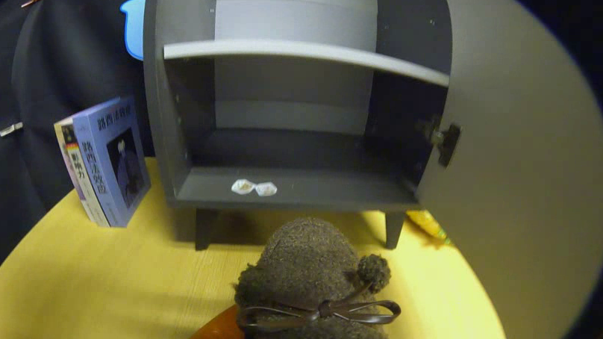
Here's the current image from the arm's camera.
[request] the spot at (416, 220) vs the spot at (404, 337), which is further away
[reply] The spot at (416, 220)
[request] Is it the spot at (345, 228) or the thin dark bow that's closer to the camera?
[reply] The thin dark bow
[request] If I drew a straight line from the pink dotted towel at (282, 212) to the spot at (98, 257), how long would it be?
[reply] This image doesn't seem to have a pink dotted towel in it.
